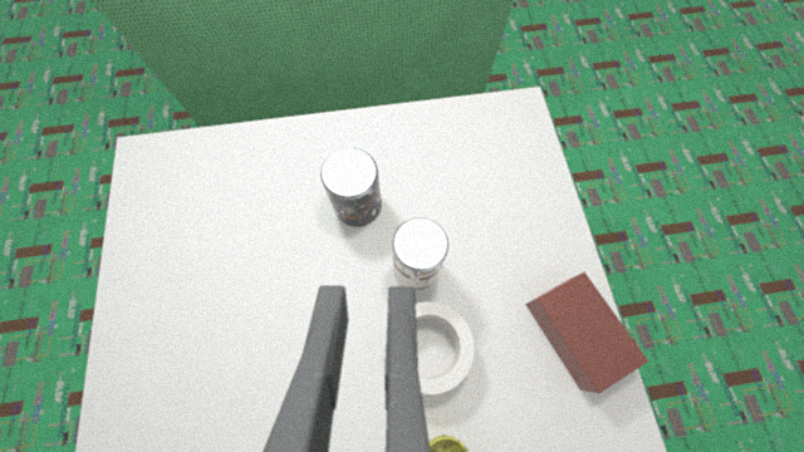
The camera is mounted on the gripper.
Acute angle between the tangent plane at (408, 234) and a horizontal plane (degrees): 0
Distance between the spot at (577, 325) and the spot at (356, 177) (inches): 13.1
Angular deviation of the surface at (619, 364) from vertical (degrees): 90
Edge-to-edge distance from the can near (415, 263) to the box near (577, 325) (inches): 5.1
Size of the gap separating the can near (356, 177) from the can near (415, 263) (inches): 2.4
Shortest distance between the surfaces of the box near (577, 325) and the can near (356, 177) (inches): 9.7
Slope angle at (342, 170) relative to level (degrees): 0
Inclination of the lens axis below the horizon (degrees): 70
